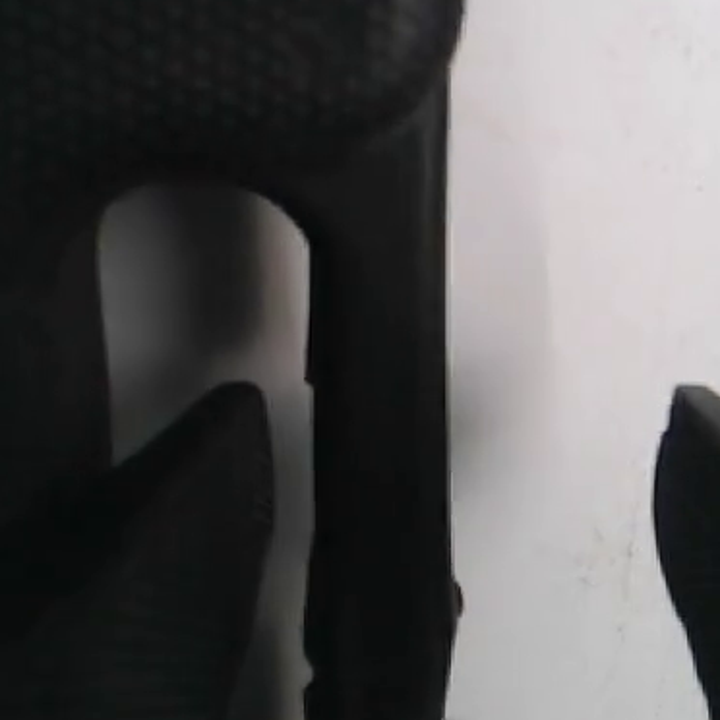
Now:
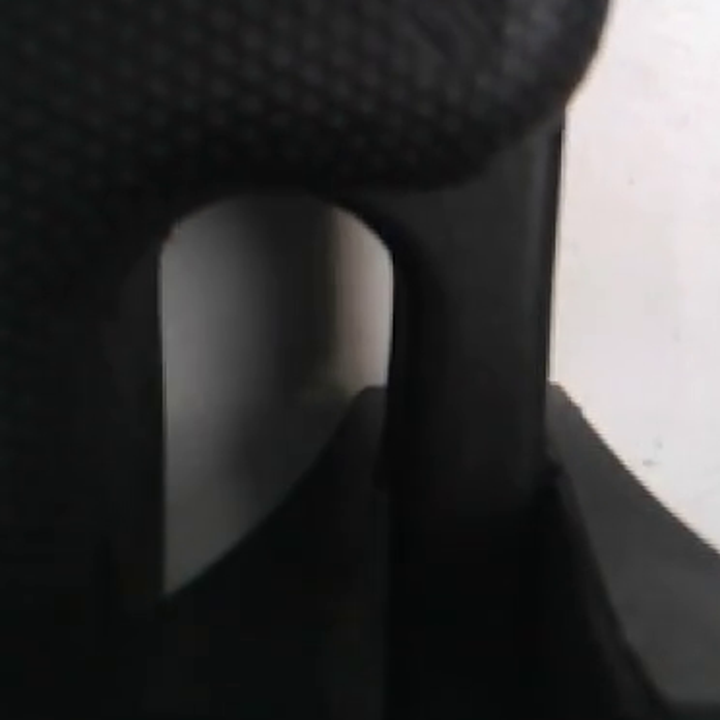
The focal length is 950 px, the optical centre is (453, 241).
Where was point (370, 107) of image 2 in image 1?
moved
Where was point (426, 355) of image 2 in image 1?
moved
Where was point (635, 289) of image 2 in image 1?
out of view
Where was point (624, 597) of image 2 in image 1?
on the gripper
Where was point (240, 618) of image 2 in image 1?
on the gripper
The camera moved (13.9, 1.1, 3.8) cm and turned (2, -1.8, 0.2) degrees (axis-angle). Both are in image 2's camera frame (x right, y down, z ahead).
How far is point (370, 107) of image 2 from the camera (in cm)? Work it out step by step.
In image 1: it moved, so can't triangulate
Depth ≈ 6.6 cm
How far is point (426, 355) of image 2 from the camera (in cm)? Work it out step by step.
In image 1: it moved, so can't triangulate
Depth ≈ 8.9 cm
